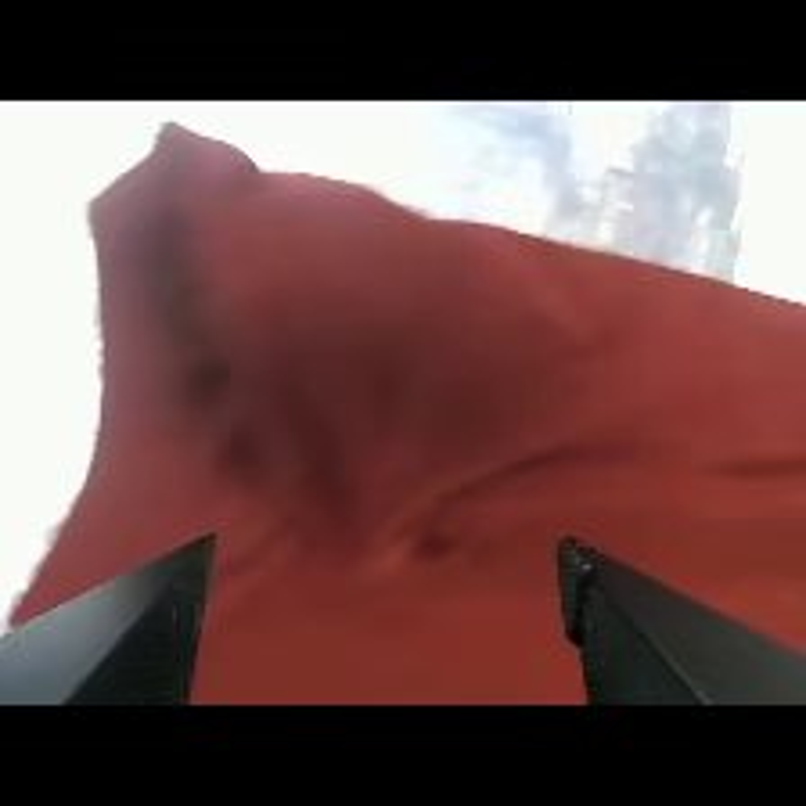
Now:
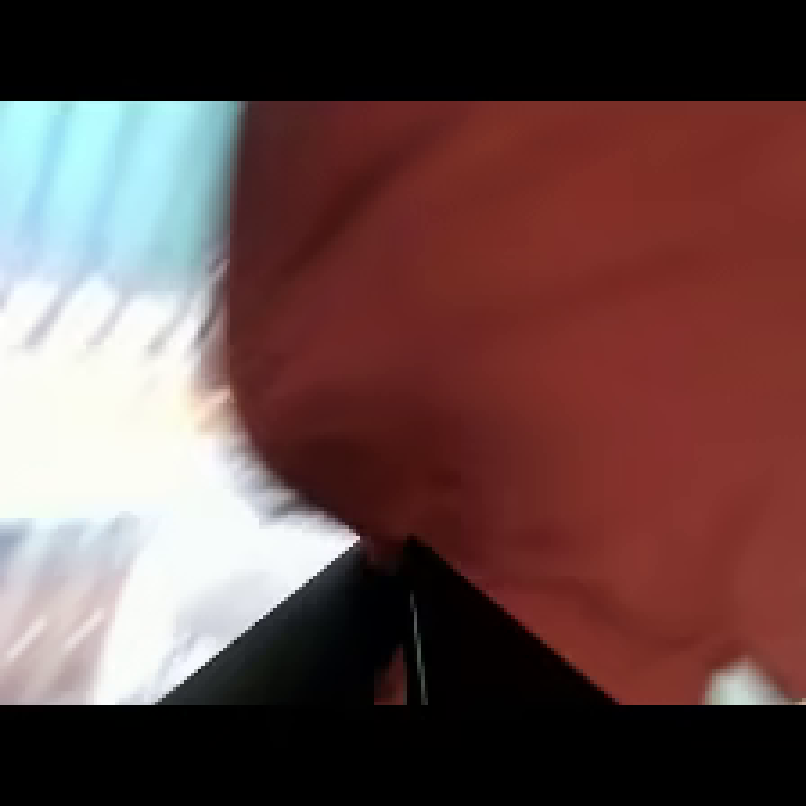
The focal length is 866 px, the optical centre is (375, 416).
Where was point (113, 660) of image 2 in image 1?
out of view
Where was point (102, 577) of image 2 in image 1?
out of view
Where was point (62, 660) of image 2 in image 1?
out of view
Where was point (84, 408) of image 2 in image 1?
out of view
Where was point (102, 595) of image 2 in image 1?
out of view
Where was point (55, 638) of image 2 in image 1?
out of view
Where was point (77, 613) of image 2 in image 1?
out of view
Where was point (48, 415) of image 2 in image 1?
out of view
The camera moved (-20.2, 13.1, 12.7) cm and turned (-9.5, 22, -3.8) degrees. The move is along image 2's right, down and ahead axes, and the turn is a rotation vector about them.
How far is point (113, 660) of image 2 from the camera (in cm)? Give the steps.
In image 1: out of view, so can't triangulate
Depth by eye ~ 17.6 cm
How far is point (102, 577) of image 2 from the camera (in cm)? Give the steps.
In image 1: out of view, so can't triangulate
Depth by eye ~ 16.5 cm
